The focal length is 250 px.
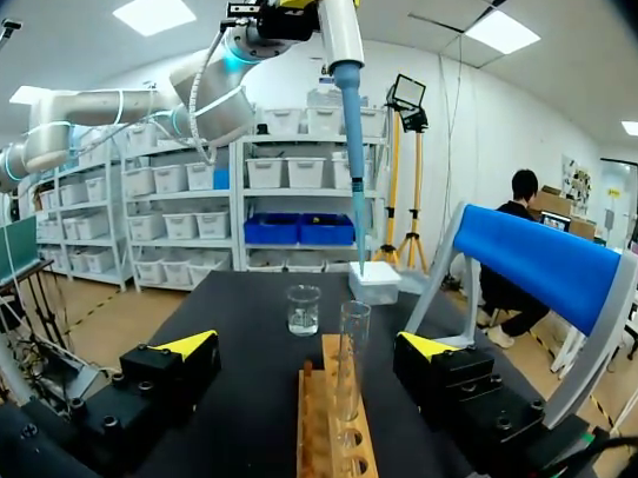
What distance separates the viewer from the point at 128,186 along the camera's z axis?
5.570 feet

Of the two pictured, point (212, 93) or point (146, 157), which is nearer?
point (212, 93)

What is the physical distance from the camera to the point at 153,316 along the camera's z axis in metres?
1.648

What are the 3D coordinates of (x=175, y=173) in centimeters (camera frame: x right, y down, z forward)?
(-118.5, -55.9, 178.2)

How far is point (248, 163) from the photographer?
1.784 m

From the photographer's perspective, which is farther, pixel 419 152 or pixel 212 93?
pixel 419 152

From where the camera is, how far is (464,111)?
7.198 feet

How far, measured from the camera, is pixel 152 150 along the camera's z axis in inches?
67.06

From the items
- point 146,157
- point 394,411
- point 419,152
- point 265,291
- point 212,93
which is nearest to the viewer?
point 394,411

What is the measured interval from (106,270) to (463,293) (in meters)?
4.001

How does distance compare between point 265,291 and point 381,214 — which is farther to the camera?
point 381,214

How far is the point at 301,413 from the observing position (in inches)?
10.26

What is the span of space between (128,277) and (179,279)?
806 millimetres

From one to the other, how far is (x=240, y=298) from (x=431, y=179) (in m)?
2.357

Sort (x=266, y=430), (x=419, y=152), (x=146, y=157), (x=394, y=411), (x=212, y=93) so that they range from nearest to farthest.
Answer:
(x=266, y=430) < (x=394, y=411) < (x=212, y=93) < (x=419, y=152) < (x=146, y=157)

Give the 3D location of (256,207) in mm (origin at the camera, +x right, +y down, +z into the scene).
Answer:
(-621, -312, 2398)

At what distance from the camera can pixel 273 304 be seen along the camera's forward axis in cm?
56.8

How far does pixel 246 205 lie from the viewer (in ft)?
6.772

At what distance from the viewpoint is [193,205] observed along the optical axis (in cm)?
227.6

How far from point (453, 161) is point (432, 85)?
880 mm

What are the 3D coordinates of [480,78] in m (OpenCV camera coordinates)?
(2.003, -1.988, 2.084)

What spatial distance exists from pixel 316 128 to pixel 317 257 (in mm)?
1102

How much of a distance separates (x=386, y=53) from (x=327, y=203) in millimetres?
1785
